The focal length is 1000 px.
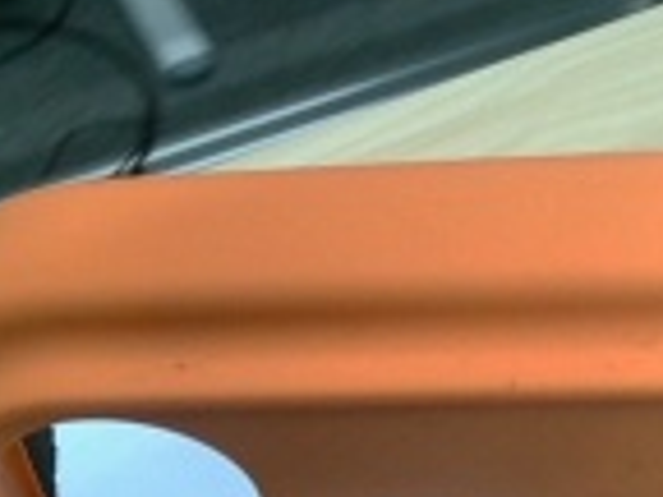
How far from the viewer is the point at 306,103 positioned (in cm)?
142.2

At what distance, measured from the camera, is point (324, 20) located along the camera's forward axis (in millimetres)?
1514

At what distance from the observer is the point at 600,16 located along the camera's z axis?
151.2 cm

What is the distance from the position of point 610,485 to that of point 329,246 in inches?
0.87

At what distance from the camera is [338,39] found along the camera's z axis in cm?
149.3

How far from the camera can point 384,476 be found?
59mm

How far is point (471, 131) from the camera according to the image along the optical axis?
45.1 centimetres

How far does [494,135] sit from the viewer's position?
0.449m

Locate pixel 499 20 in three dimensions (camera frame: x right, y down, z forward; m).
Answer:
(0.249, -0.334, 1.508)

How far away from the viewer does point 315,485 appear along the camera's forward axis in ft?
0.195

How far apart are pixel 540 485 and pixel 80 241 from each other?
0.030 m

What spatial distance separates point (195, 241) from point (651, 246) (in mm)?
25

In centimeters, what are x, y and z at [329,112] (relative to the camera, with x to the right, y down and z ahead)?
(-0.3, -18.6, 141.1)

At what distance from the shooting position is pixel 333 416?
5.4 cm

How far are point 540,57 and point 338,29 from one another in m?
1.056

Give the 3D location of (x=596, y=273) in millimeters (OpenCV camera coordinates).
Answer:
(14, 1, 52)

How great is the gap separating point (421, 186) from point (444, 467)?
0.054ft
